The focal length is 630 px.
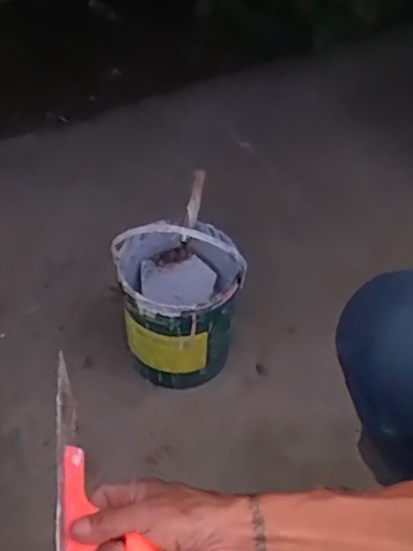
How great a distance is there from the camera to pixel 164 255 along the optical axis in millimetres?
952

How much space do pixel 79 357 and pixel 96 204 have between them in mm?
373

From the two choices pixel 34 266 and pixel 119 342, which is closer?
pixel 119 342

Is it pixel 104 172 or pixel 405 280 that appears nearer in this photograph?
pixel 405 280

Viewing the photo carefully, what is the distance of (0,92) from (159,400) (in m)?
0.836

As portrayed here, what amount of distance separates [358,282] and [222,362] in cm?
31.5

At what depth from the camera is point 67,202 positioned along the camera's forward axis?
124.9 centimetres

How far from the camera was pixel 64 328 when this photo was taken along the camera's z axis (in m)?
1.035

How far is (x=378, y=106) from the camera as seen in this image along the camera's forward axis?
59.68 inches

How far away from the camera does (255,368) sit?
1.016 metres

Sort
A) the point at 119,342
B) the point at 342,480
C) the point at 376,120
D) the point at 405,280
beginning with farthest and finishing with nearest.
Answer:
the point at 376,120, the point at 119,342, the point at 342,480, the point at 405,280

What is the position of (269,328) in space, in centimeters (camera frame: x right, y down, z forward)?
(10.4, 8.7, 103.9)

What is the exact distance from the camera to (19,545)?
2.617 feet

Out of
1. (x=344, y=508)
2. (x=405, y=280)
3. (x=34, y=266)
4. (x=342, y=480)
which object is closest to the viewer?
(x=344, y=508)

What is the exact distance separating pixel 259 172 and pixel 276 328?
572 millimetres

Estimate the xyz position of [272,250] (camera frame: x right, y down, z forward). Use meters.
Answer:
(0.111, -0.042, 1.076)

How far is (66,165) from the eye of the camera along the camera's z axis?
1.244 metres

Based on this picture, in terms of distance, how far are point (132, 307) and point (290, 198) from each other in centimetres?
80.4

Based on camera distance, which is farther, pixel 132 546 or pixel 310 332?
pixel 310 332

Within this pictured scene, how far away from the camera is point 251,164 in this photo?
148.9 centimetres

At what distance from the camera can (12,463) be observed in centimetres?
88.3

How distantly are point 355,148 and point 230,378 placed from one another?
83.6 centimetres

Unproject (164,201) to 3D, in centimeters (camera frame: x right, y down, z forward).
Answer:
(-8.1, -13.9, 119.0)
